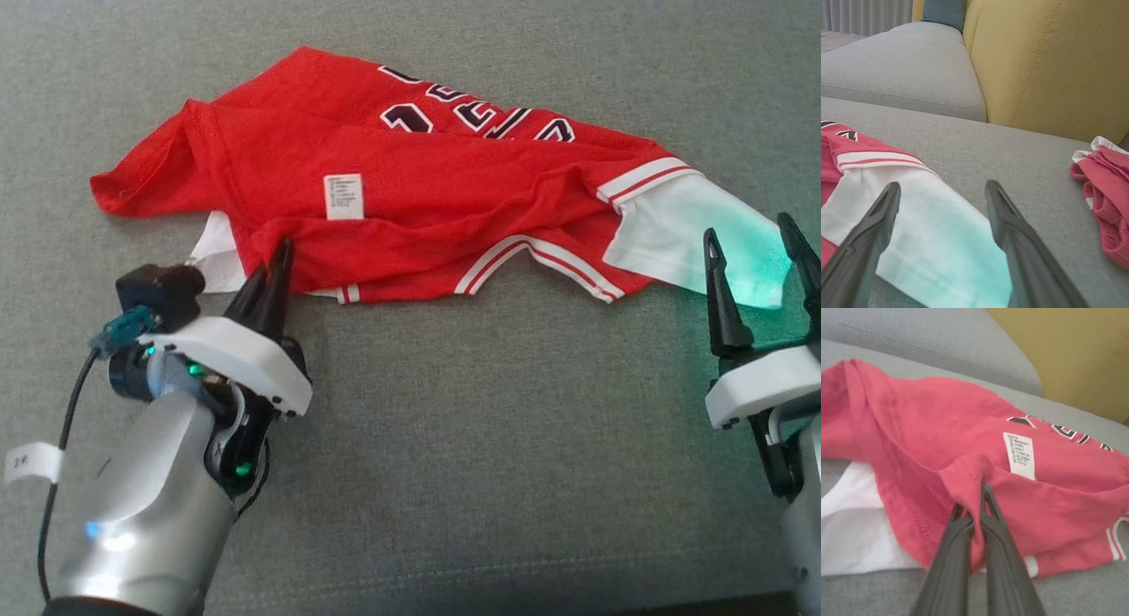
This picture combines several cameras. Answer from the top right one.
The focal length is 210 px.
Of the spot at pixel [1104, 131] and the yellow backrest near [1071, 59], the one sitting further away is the spot at pixel [1104, 131].
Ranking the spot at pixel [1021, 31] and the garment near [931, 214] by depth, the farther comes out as the spot at pixel [1021, 31].
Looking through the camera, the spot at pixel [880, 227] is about 7.6 cm away.
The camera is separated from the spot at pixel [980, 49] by 99.1 cm.
